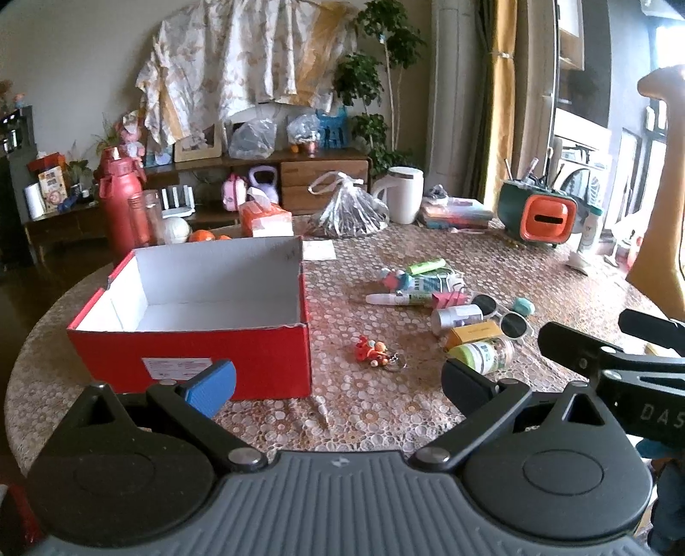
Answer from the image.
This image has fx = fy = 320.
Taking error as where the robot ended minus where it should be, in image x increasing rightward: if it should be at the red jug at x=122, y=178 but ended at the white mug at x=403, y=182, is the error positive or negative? positive
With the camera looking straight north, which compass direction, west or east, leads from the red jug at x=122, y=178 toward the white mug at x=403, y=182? east
